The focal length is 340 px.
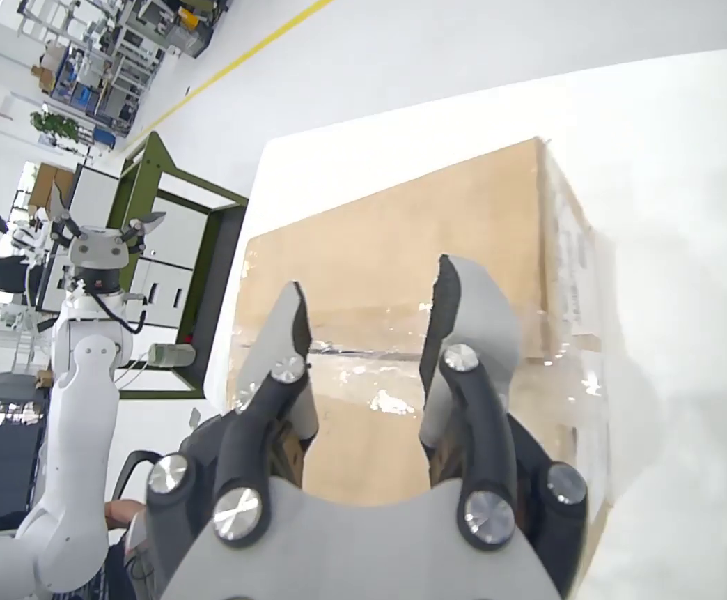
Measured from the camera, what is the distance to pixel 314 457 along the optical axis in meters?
0.25

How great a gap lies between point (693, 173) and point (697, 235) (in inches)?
1.99

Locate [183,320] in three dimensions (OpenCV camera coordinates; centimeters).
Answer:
(-67.5, 7.6, 124.9)

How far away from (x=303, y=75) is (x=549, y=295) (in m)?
2.33

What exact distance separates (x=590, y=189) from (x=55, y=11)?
6920mm

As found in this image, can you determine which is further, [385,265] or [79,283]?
[79,283]

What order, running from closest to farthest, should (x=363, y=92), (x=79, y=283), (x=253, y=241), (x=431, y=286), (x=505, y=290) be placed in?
(x=505, y=290), (x=431, y=286), (x=253, y=241), (x=79, y=283), (x=363, y=92)

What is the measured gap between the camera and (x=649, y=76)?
256mm

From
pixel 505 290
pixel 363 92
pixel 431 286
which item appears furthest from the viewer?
pixel 363 92

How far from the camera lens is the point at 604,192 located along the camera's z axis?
277 mm

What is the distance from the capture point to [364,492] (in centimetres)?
21.6

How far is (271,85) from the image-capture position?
2.25 meters

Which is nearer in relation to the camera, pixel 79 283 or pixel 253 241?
pixel 253 241

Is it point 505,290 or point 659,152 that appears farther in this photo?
point 659,152

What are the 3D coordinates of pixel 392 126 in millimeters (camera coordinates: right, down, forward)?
(40, -259, 481)

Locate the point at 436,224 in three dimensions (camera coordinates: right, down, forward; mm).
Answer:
(44, -47, 204)

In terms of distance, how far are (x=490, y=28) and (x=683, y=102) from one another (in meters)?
1.21

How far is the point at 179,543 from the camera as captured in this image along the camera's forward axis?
6.1 cm

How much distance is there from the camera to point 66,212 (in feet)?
1.41

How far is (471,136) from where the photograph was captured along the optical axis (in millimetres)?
381

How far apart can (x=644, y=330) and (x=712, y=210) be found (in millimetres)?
105

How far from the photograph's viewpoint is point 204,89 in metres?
3.21

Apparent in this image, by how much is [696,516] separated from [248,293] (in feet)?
1.39
